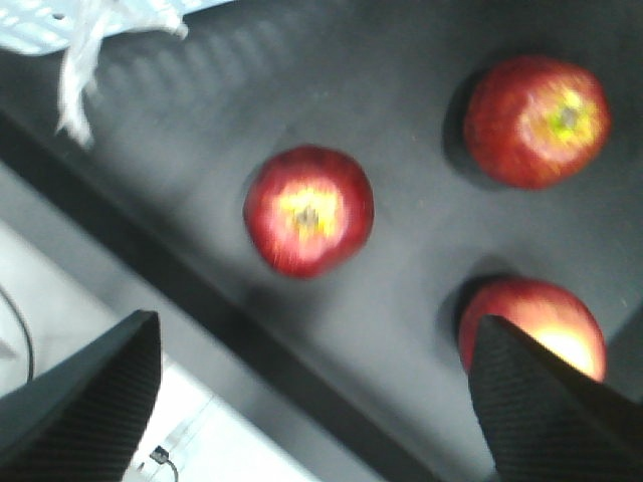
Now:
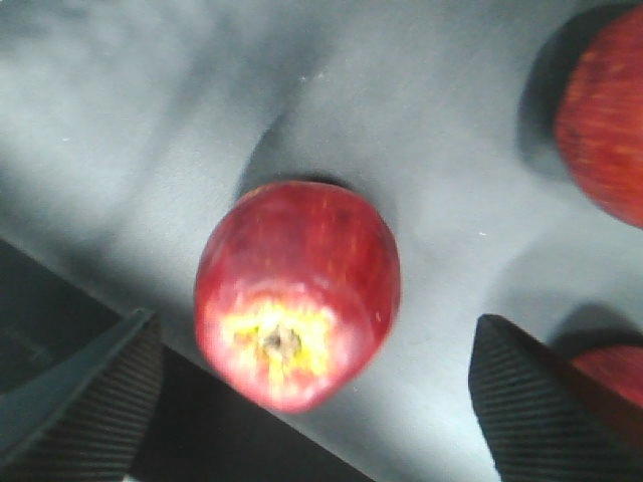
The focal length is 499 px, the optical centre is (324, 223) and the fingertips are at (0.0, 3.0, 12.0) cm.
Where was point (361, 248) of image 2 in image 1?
[354, 174]
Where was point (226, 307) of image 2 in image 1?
[278, 192]
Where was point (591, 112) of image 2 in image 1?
[478, 112]
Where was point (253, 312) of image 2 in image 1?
[295, 193]
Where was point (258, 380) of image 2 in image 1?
[293, 239]
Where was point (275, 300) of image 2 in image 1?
[308, 186]
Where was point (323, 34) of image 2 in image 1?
[328, 70]
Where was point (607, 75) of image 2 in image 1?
[486, 92]
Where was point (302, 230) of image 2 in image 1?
[321, 159]
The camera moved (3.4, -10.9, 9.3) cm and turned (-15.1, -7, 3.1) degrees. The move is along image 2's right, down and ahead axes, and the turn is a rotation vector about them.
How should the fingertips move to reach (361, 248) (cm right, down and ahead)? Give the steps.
Match in image 1: (354, 174)
Lens distortion: small
Without the rotation = (354, 174) rotated by (15.1, 7, -3.1) degrees = (414, 29)
Disparity in y = 29 - 248 = -219 px
Pixels from centre = 29 - 223 = -194 px
Depth = (focal length · move down - pixels from centre · move ahead) / disparity = (499 · (-10.9) - (-194) · 9.3) / (-219) = (-5439.1 - (-1804.2)) / (-219) = -3634.9 / (-219) = 16.6 cm
Right of the camera = (x - centre x) · depth / focal length = (361 - 324) · 16.6 / 499 = 1.2 cm
Down from the camera = (y - centre y) · depth / focal length = (248 - 223) · 16.6 / 499 = 0.8 cm
Offset = (right, down, depth) - fingertips = (1.2, 0.8, 16.6) - (0.0, 3.0, 12.0) = (1.2, -2.2, 4.6) cm
If I closed now, would that point be between the fingertips? no
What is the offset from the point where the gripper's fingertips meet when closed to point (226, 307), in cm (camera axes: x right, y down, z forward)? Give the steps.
Match in image 1: (278, 192)
Lens distortion: small
Without the rotation = (278, 192) rotated by (15.1, 7, -3.1) degrees = (333, 56)
Disparity in y = 56 - 307 = -251 px
Pixels from centre = 56 - 223 = -167 px
Depth = (focal length · move down - pixels from centre · move ahead) / disparity = (499 · (-10.9) - (-167) · 9.3) / (-251) = (-5439.1 - (-1553.1)) / (-251) = -3886 / (-251) = 15.5 cm
Right of the camera = (x - centre x) · depth / focal length = (226 - 324) · 15.5 / 499 = -3.0 cm
Down from the camera = (y - centre y) · depth / focal length = (307 - 223) · 15.5 / 499 = 2.6 cm
Offset = (right, down, depth) - fingertips = (-3.0, 2.6, 15.5) - (0.0, 3.0, 12.0) = (-3.0, -0.4, 3.5) cm
If I closed now, would that point be between the fingertips? no
